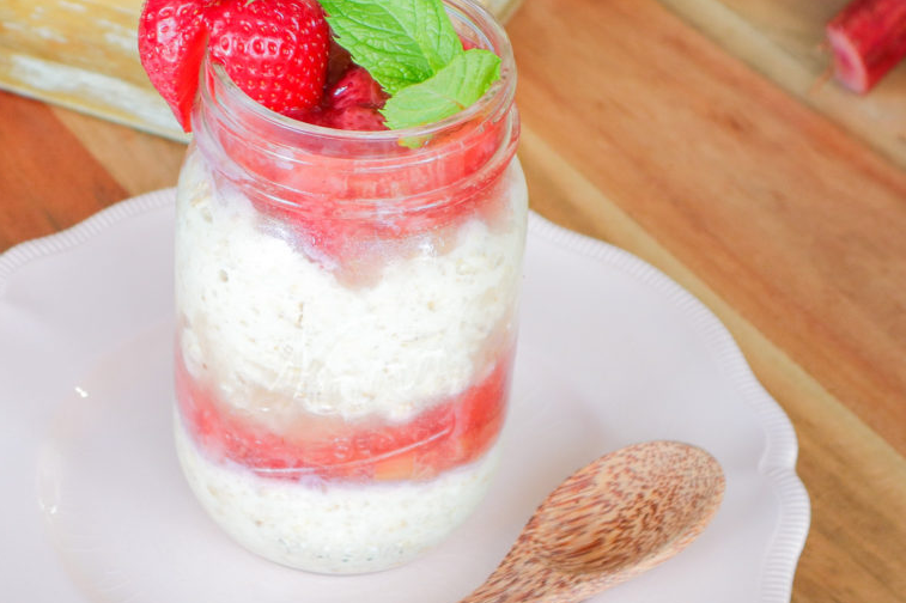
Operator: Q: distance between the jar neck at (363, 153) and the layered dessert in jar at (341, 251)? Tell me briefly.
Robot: Approximately 2.5cm.
